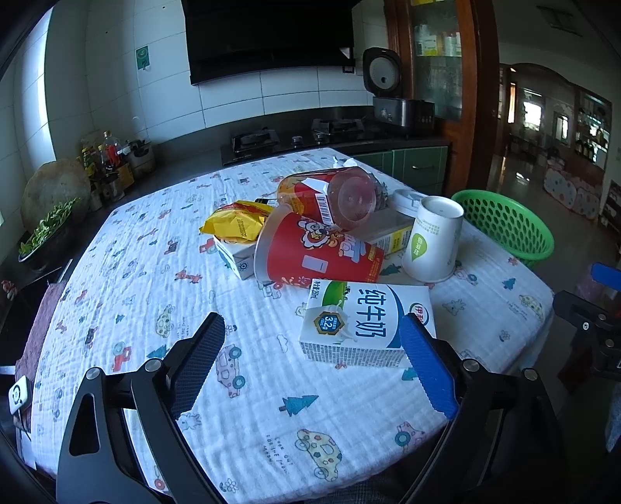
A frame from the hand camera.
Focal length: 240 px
farther item, pixel x=184, y=289 vs pixel x=449, y=174: pixel x=449, y=174
depth reading for pixel x=235, y=412 (cm): 15.8
less depth (pixel x=208, y=103 vs pixel x=513, y=187): pixel x=208, y=103
lens-to-pixel x=200, y=128 distance (cm): 104.9
estimated depth of pixel x=240, y=243 (cm): 27.8
distance between pixel x=449, y=174 and pixel x=240, y=243 (cm): 127.8
